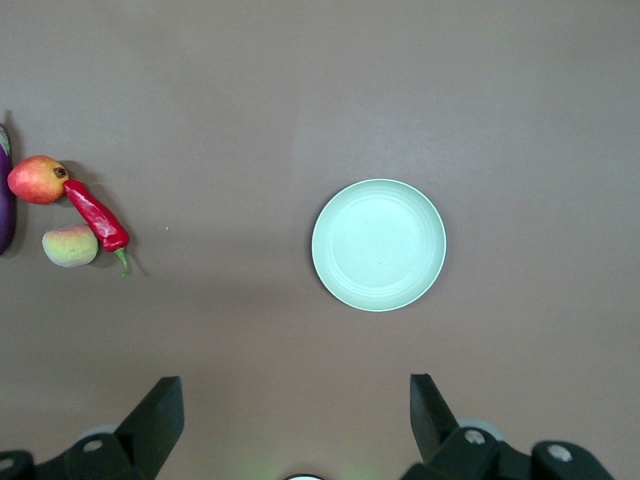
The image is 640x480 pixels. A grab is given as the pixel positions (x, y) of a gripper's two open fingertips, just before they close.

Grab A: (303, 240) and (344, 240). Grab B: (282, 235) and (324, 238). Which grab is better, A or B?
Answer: A

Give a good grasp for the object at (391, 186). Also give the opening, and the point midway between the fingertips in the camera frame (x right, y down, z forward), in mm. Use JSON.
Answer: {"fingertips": [[304, 242], [343, 240]], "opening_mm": 66, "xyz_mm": [3, -1, 662]}

